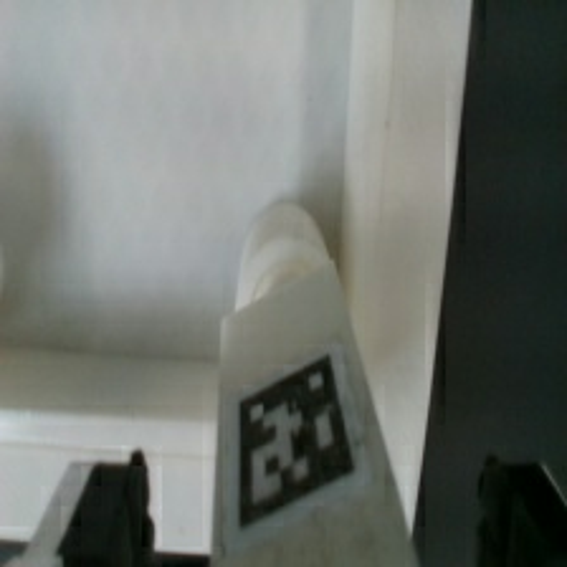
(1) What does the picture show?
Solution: A pale piece with a black-and-white square tag is held above a white surface with raised edges, with dark gripper parts at the bottom corners and a dark area on the right.
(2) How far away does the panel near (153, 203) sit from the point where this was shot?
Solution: 13.8cm
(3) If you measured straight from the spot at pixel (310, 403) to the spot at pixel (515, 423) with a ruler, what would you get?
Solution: 12.3cm
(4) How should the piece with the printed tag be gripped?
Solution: Close the jaws gently on its two sides, keeping the tag uncovered so it can still be read.
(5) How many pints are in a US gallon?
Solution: Eight pints
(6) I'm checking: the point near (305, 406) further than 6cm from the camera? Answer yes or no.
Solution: yes
